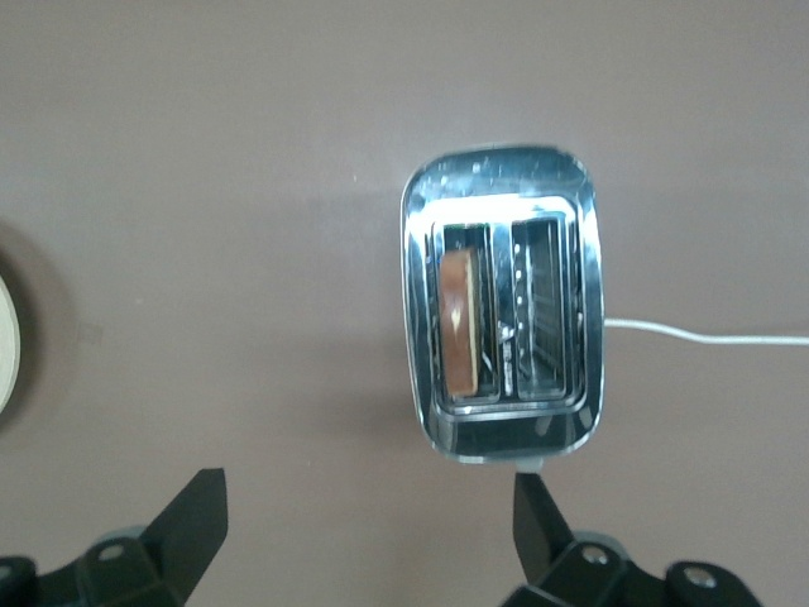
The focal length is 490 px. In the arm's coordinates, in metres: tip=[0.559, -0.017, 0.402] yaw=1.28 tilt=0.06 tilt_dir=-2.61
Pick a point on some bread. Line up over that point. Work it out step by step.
Bread: pixel (458, 323)
Where the gripper would land: (409, 329)
Error right in the image ≈ 0.040 m
Error up in the image ≈ 0.034 m
Image right, in the arm's axes = (cos(yaw), sin(yaw)) = (cos(1.28), sin(1.28)) = (0.287, 0.958)
Image up, in the arm's axes = (-sin(yaw), cos(yaw)) = (-0.958, 0.287)
Move = error right × image right + error up × image up = 0.040 × (0.287, 0.958) + 0.034 × (-0.958, 0.287) = (-0.021, 0.048) m
Target = tip + move = (0.559, -0.017) + (-0.021, 0.048) = (0.538, 0.031) m
Distance to move = √((-0.021)² + 0.048²) = 0.052 m
Lined up already (within 0.02 m)? 0.052 ≥ 0.02, so no
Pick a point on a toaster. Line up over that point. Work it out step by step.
Toaster: pixel (502, 302)
Where the gripper would land: (409, 329)
Error right in the image ≈ 0.079 m
Error up in the image ≈ 0.044 m
Image right, in the arm's axes = (cos(yaw), sin(yaw)) = (cos(1.28), sin(1.28)) = (0.287, 0.958)
Image up, in the arm's axes = (-sin(yaw), cos(yaw)) = (-0.958, 0.287)
Move = error right × image right + error up × image up = 0.079 × (0.287, 0.958) + 0.044 × (-0.958, 0.287) = (-0.019, 0.088) m
Target = tip + move = (0.559, -0.017) + (-0.019, 0.088) = (0.540, 0.071) m
Distance to move = √((-0.019)² + 0.088²) = 0.090 m
Lined up already (within 0.02 m)? 0.090 ≥ 0.02, so no
